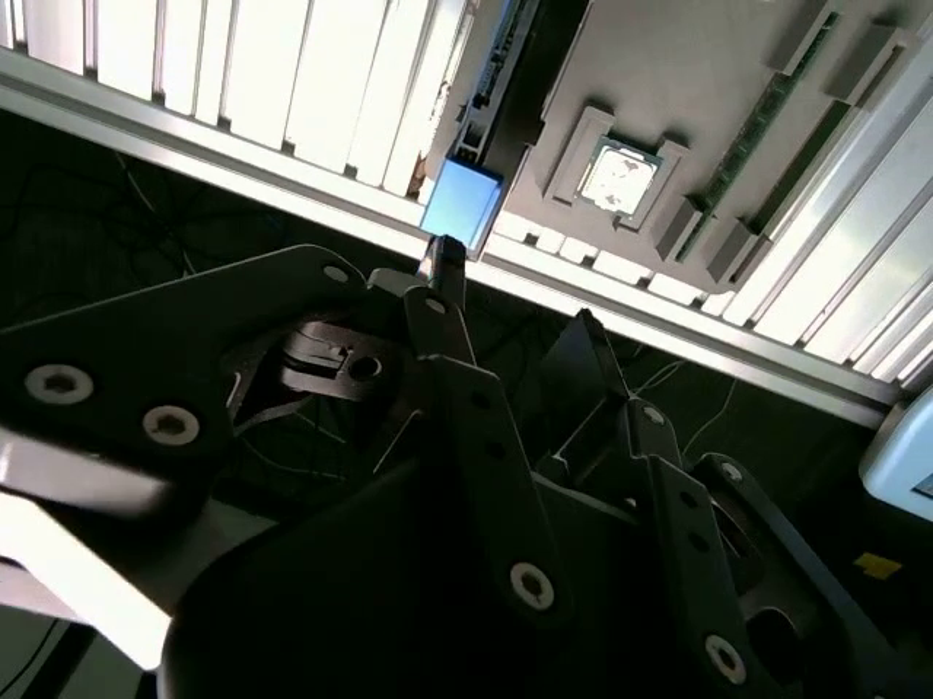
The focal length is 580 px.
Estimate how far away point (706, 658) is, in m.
0.067
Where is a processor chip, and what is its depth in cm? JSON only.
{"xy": [620, 174], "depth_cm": 32.1}
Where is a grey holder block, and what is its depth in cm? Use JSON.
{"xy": [672, 232], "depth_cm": 33.5}
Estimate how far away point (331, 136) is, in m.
0.341
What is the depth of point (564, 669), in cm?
6.4
